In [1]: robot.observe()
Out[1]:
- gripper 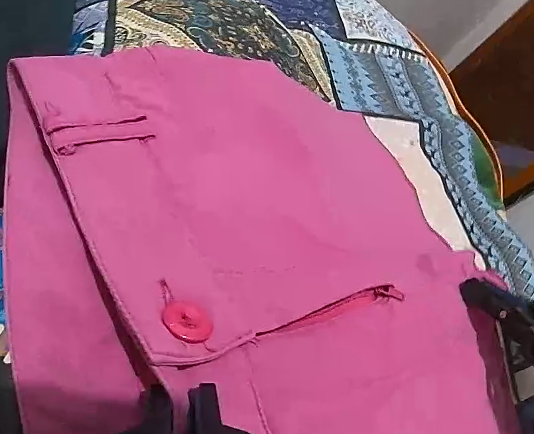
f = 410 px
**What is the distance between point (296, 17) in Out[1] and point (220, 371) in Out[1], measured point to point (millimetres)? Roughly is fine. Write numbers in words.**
four hundred fifty-four millimetres

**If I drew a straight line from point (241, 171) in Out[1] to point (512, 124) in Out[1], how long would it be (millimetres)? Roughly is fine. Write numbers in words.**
two thousand one hundred fifty-nine millimetres

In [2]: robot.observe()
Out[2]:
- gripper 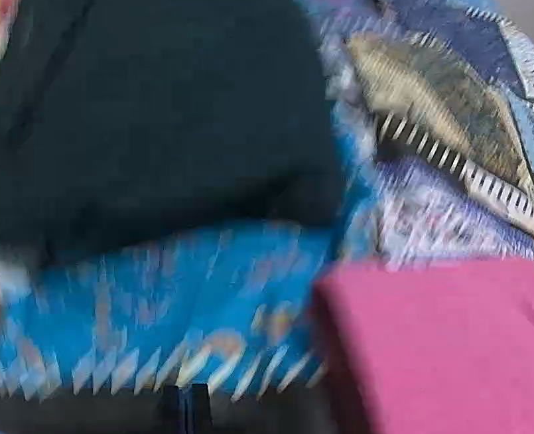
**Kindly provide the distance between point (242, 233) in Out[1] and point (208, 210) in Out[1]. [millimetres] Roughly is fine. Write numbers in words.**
seventeen millimetres

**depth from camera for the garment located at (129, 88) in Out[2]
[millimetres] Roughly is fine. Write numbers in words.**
two hundred twenty-one millimetres

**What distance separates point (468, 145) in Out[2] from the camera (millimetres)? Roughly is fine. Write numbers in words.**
two hundred sixty-nine millimetres

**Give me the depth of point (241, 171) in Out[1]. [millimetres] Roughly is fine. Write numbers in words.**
two hundred one millimetres

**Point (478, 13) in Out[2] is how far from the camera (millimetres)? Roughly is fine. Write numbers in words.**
four hundred eighty-five millimetres

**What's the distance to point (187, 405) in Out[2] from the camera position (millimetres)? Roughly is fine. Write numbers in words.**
ninety-eight millimetres

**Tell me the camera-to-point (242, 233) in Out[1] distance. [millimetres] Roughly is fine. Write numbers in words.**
one hundred seventy-one millimetres

